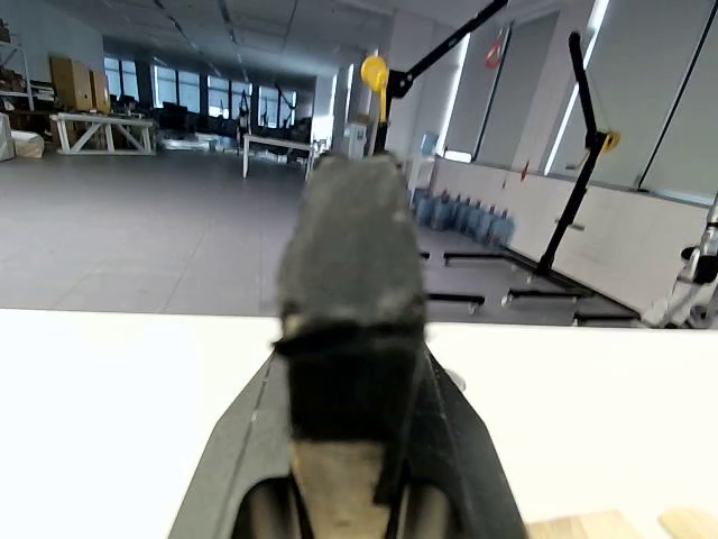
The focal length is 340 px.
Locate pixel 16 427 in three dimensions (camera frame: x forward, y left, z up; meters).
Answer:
(0.271, 0.279, -0.108)

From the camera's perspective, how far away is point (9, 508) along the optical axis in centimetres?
21.7

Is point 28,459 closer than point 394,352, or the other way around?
point 394,352

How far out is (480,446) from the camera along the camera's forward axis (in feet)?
0.200

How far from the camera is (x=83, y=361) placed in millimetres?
351

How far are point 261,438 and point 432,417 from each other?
31mm

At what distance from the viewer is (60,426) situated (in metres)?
0.280

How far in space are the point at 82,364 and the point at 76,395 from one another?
0.159 feet

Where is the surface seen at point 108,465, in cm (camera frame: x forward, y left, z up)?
(25.7, 19.0, -13.0)

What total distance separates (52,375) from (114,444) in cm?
12.2

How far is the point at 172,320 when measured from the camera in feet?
1.430

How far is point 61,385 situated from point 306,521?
0.374m

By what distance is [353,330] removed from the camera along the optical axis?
0.047 metres

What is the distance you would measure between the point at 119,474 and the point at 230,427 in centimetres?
26.6

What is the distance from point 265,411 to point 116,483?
0.870 ft

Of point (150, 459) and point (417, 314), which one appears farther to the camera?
point (150, 459)

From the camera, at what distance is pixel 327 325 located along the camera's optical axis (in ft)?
0.155

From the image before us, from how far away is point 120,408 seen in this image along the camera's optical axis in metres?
0.305

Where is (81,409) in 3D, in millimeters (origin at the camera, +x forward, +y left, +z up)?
(298, 243, -101)

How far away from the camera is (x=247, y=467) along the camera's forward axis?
57 millimetres

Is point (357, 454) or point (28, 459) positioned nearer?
point (357, 454)
